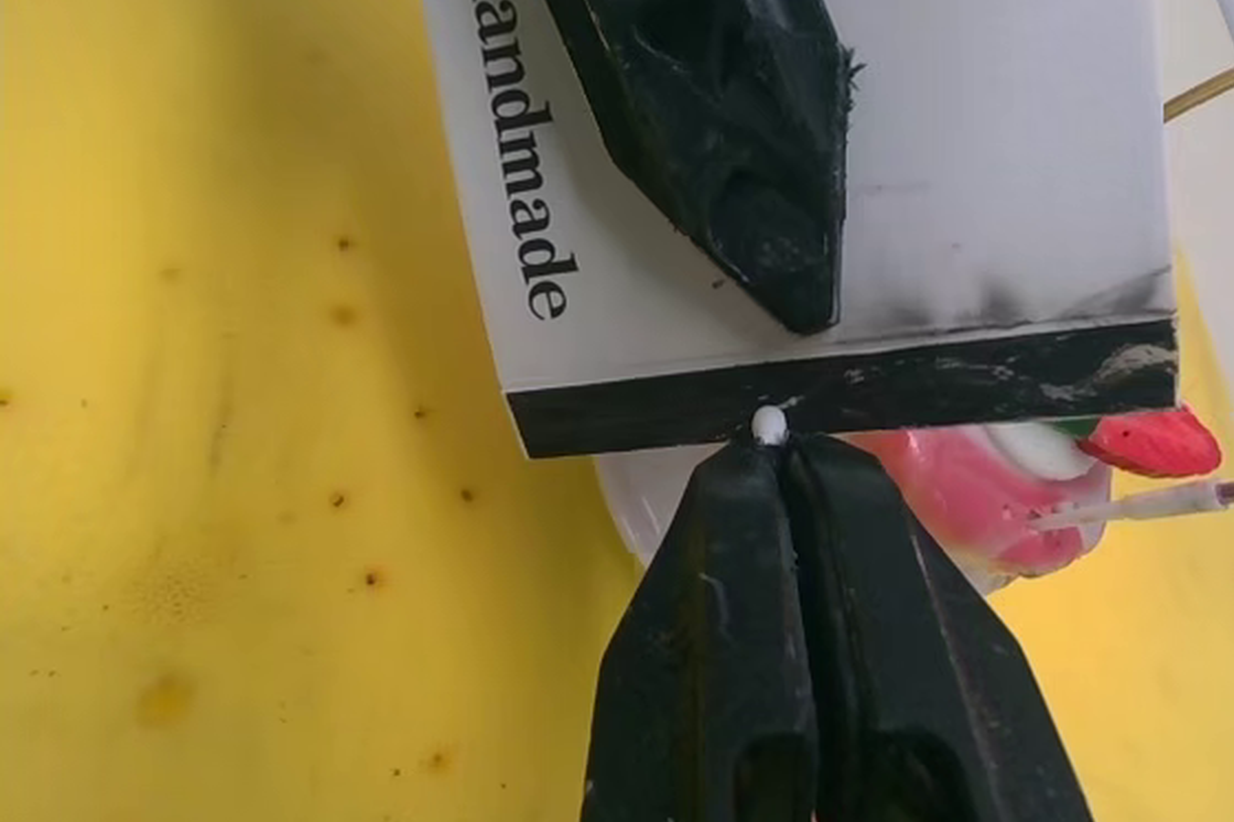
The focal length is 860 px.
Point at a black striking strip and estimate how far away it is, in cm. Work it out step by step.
Pixel: (1109, 366)
Opposite edges: (520, 434), (1175, 362)
Apparent size = √((1175 − 520)² + (434 − 362)²) = 659 px
Actual size ≈ 7.8 cm
Depth = focal length × actual size ÷ apparent size = 860 × 7.8 ÷ 659 = 10.2 cm
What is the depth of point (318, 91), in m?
0.18
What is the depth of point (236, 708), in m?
0.13
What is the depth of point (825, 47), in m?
0.09
